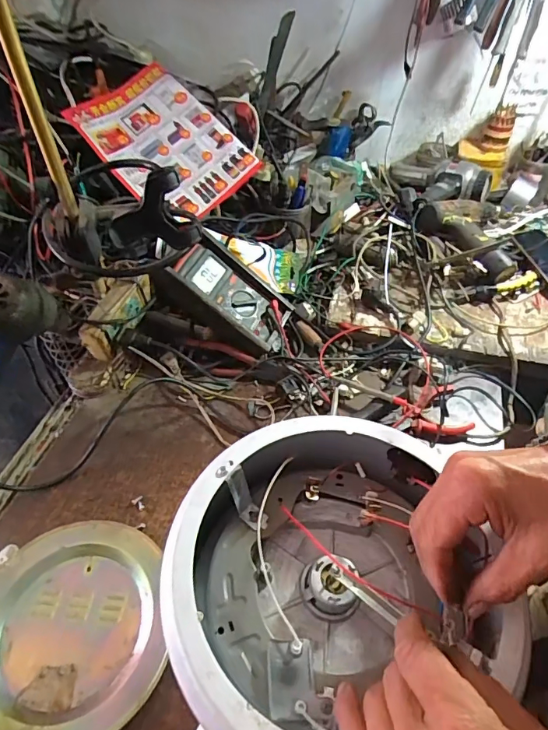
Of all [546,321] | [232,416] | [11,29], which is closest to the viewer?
[11,29]

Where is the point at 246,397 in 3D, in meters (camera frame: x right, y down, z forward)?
(-0.040, 0.046, 0.650)

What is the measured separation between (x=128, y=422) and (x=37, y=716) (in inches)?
12.47

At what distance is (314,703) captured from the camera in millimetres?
300

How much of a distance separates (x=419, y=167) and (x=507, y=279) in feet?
1.144

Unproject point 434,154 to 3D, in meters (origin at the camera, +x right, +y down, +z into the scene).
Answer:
(0.345, -0.452, 0.971)

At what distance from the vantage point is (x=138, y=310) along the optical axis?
2.023 ft

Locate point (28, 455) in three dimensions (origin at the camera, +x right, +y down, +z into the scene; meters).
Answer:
(-0.326, 0.120, 0.600)

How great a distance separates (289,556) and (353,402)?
0.305 metres

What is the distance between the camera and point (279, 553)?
0.387 m

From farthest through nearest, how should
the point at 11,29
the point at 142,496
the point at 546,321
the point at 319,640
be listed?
the point at 546,321 > the point at 142,496 > the point at 11,29 > the point at 319,640

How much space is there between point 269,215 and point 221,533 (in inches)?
23.72

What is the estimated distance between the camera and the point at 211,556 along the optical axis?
1.202 ft

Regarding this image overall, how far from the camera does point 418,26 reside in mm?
805

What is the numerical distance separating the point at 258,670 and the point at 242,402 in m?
0.364

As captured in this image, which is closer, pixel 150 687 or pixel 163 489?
pixel 150 687

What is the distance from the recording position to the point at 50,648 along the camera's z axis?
43.6 cm

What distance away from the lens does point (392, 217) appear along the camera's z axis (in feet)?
2.688

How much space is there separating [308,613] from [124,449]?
333 mm

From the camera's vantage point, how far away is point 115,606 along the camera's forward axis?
46.1 cm

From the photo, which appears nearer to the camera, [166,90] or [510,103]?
[166,90]

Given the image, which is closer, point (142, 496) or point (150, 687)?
point (150, 687)

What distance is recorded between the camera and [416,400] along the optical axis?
0.658 metres
